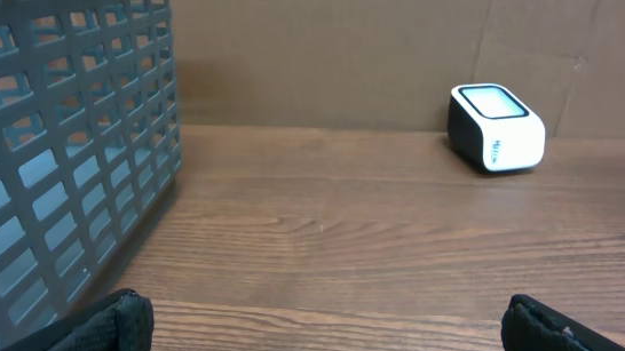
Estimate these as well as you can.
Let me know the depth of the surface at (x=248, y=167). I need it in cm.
Looks like 50.6 cm.

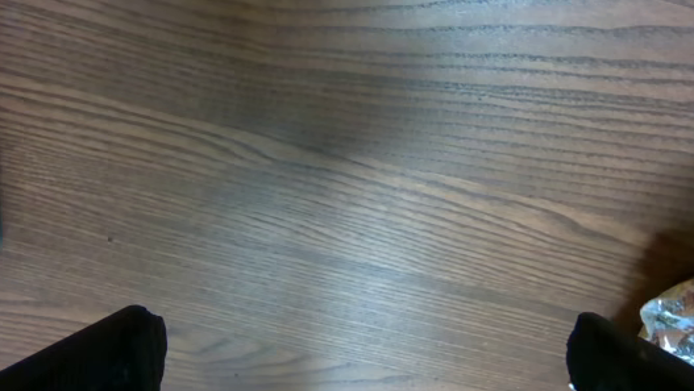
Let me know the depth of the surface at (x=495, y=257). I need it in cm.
Looks like 27.9 cm.

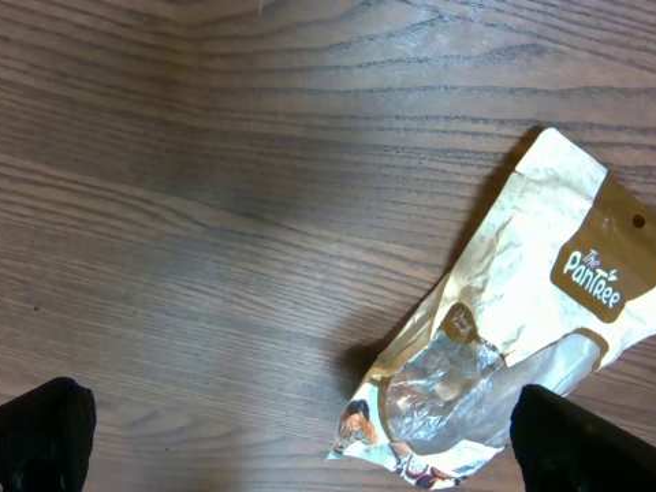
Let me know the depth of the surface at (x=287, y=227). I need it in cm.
Looks like 25.6 cm.

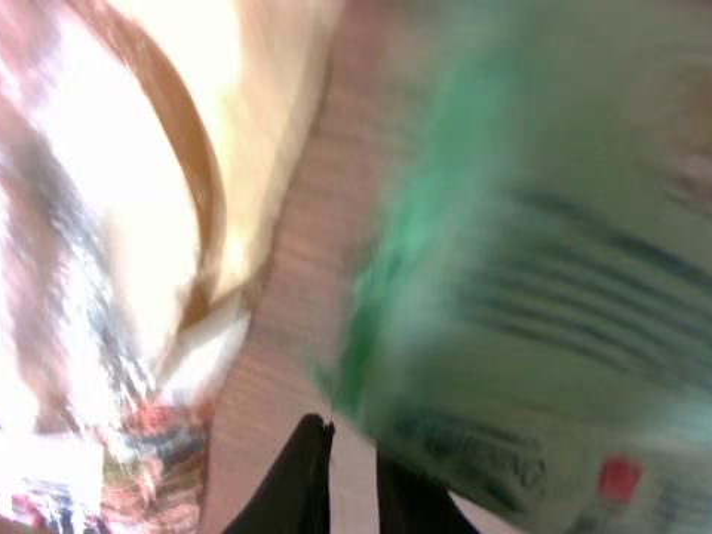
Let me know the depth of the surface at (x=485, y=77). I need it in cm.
Looks like 7.4 cm.

